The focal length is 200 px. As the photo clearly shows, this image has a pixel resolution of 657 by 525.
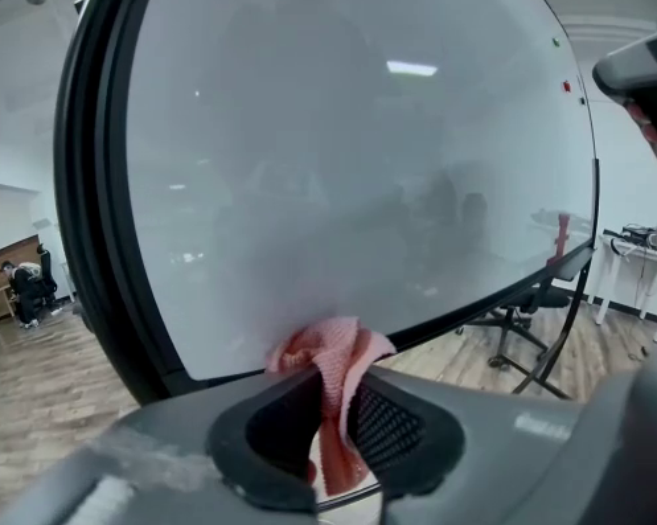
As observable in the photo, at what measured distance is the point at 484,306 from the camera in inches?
6.51

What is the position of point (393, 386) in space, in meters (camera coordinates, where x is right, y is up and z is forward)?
(0.027, -0.051, 0.072)

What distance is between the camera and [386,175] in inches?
4.12

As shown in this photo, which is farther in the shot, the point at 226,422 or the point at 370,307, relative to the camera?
the point at 370,307

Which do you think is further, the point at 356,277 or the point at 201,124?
the point at 356,277

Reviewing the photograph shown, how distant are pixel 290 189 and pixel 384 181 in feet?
0.172

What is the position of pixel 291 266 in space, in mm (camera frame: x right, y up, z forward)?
(-19, -2, 101)

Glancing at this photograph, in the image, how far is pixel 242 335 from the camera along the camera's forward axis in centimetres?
10.1

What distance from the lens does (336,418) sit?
9.6cm

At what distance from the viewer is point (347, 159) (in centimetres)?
9.6

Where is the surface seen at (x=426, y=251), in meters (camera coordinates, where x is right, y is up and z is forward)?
(0.066, 0.007, 0.127)

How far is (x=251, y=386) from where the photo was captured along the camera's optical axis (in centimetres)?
6.8

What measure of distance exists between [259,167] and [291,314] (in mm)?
77

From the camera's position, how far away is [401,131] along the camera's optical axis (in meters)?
0.100

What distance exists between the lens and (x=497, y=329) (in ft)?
3.917

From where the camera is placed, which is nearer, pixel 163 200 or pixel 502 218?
pixel 163 200

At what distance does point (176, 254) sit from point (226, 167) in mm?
47

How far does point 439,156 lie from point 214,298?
159 mm

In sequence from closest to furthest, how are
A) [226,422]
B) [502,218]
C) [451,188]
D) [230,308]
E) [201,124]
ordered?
1. [226,422]
2. [201,124]
3. [230,308]
4. [451,188]
5. [502,218]

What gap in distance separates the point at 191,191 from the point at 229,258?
36 millimetres

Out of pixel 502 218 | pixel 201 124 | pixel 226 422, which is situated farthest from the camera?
pixel 502 218

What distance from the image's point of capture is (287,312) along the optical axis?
106mm
